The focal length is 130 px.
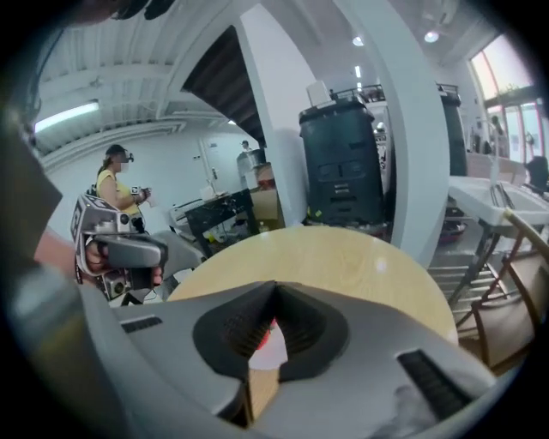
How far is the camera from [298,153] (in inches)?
45.35

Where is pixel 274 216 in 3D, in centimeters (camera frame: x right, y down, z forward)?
(0.1, 0.7, 109.2)

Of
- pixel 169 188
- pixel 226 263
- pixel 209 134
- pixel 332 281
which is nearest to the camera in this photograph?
pixel 332 281

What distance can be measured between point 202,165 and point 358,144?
3.49 meters

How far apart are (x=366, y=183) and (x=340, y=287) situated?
2.741 feet

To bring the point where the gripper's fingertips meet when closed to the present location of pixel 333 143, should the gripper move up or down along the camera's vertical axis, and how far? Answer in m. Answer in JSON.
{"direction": "up", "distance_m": 0.544}

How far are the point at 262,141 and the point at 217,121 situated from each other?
1.44 m

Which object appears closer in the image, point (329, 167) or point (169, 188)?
point (329, 167)

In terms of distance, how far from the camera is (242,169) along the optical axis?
2230mm

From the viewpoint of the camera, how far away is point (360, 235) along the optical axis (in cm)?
32.3

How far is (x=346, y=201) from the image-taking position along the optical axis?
88.2 centimetres

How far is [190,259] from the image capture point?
2.036 ft

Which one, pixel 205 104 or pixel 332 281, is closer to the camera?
pixel 332 281

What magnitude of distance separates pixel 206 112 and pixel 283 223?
2.99m

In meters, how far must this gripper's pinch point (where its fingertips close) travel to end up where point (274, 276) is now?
0.18

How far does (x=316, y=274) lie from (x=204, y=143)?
155.56 inches

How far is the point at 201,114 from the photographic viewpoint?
2181 mm

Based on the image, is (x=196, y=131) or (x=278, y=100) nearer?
(x=278, y=100)

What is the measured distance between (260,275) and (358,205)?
0.88 m

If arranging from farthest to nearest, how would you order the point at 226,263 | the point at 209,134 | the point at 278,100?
the point at 209,134 > the point at 278,100 > the point at 226,263

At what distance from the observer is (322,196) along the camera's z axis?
972mm

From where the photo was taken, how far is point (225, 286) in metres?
0.27

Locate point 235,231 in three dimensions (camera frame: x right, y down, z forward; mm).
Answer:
(-464, 183, 1483)

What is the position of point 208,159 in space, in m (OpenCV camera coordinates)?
(-1.807, -1.532, 3.117)

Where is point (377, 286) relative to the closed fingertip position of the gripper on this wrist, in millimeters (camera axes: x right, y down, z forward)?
(191, 74, 71)

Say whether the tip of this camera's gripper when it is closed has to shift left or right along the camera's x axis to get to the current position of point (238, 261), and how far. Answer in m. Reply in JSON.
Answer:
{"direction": "left", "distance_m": 0.094}

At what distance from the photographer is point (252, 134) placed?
2573 millimetres
